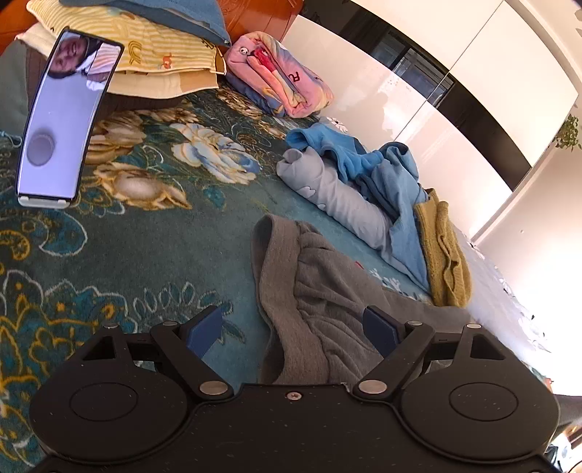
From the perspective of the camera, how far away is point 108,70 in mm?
167

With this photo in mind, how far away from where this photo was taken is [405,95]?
1506 mm

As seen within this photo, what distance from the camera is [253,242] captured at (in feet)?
1.107

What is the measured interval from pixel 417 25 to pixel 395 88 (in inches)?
20.74

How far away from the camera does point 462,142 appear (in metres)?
1.564

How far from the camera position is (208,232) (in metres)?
0.309

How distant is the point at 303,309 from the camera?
0.272m

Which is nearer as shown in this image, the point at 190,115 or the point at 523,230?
the point at 190,115

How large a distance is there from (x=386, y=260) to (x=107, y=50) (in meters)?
0.567

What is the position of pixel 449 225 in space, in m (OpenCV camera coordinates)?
(0.374, -0.042, 0.587)

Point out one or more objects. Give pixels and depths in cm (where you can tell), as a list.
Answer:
- mustard knit [444, 251]: 53.2 cm
- pink folded blanket [280, 76]: 87.7 cm
- phone [62, 120]
- teal floral bedspread [153, 247]: 24.2 cm
- grey sweatshirt [327, 291]: 30.0 cm

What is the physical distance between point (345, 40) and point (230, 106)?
4.132 ft

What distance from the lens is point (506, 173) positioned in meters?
1.571

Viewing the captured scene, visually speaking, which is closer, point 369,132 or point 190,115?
point 190,115

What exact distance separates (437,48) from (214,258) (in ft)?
6.392

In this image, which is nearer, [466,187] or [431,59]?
[431,59]

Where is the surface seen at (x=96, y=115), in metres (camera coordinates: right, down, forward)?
(-0.187, -0.120, 0.183)

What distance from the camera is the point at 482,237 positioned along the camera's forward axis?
314.3 centimetres
